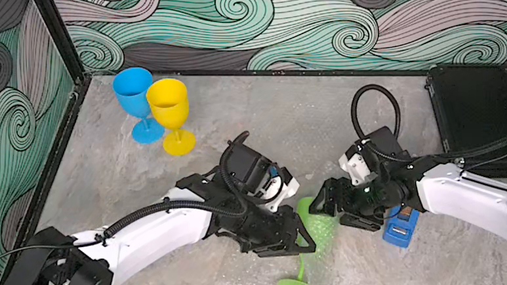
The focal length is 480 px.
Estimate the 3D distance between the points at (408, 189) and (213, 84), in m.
0.672
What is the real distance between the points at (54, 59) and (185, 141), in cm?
40.1
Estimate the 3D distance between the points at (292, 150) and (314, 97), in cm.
17.9
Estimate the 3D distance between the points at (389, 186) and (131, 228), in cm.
37.4
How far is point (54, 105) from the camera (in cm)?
117.5
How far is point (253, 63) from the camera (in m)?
1.266
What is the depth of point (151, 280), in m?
0.894
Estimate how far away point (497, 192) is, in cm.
57.1
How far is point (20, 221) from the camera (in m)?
1.015
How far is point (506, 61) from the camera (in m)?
1.267
